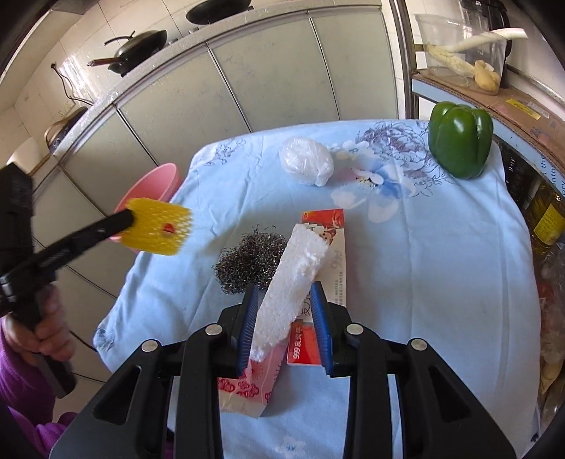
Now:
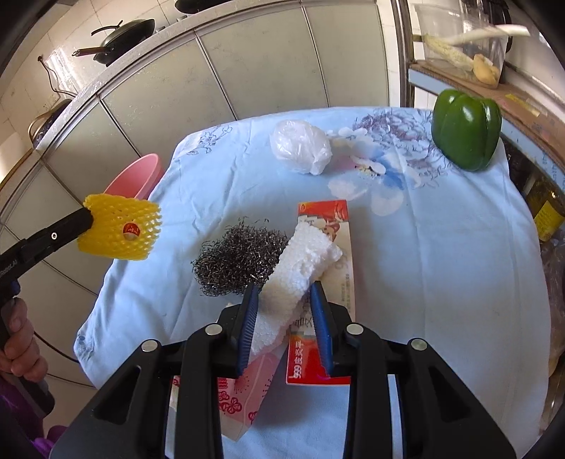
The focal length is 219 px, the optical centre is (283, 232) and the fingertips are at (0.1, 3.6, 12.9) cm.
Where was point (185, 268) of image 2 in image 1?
[204, 267]
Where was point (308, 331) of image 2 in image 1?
[307, 319]
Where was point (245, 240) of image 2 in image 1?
[257, 245]
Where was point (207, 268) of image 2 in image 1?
[225, 270]
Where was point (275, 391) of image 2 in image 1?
[283, 373]
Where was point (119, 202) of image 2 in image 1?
[158, 205]
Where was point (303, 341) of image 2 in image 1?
[302, 327]
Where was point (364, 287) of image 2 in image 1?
[358, 286]
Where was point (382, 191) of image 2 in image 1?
[379, 200]
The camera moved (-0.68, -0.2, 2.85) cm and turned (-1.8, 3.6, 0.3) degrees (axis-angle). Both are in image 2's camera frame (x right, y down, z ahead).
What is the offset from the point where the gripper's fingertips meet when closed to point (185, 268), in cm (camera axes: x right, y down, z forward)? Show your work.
In image 1: (204, 267)
Lens distortion: small
Corrected for the turn = (204, 267) rotated by (1.8, -3.6, -0.3) degrees = (189, 261)
Shift in y = 261 - 268 = -7 px, too small to triangulate
Estimated depth ≈ 20.2 cm
Right of the camera ≈ -9.8 cm
Down from the camera ≈ 3.6 cm
From the fingertips = (right, down, depth) - fingertips = (-9.8, 3.6, 20.2) - (0.1, 3.6, 12.9) = (-9.9, 0.0, 7.3) cm
Between the fingers? no
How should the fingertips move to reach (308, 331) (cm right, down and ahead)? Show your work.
In image 1: (307, 319)
Lens distortion: too large to triangulate
Estimated depth ≈ 11.9 cm
Right of the camera ≈ 1.5 cm
Down from the camera ≈ 5.8 cm
From the fingertips = (right, down, depth) - fingertips = (1.5, 5.8, 11.9) - (0.1, 3.6, 12.9) = (1.4, 2.2, -1.0) cm
Between the fingers? no
